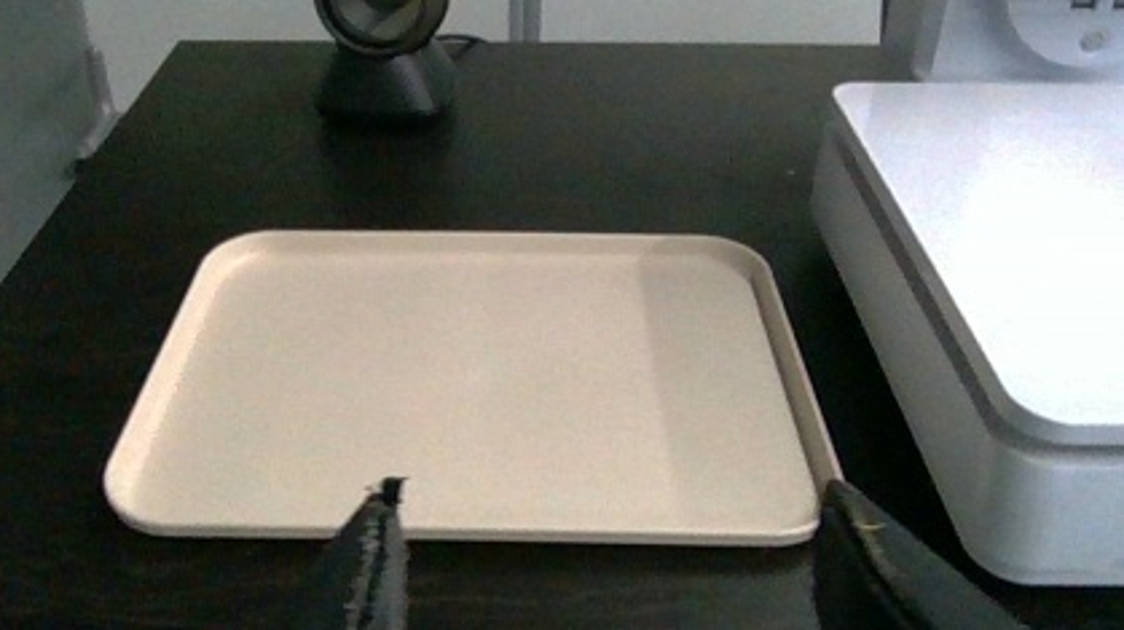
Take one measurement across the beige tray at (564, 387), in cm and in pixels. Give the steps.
True span ≈ 30.1 cm
Opposite edges: (145, 381), (810, 392)
Span in pixels = √((810 - 145)² + (392 - 381)²) = 665 px
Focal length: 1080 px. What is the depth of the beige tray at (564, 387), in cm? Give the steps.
Distance = focal length · true span / span in pixels = 1080 · 30.1 / 665 = 48.9 cm
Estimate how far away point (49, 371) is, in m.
0.512
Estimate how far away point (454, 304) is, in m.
0.561
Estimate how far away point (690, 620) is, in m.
0.393
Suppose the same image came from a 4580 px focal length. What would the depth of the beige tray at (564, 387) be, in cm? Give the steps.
Distance = focal length · true span / span in pixels = 4580 · 30.1 / 665 = 207.3 cm
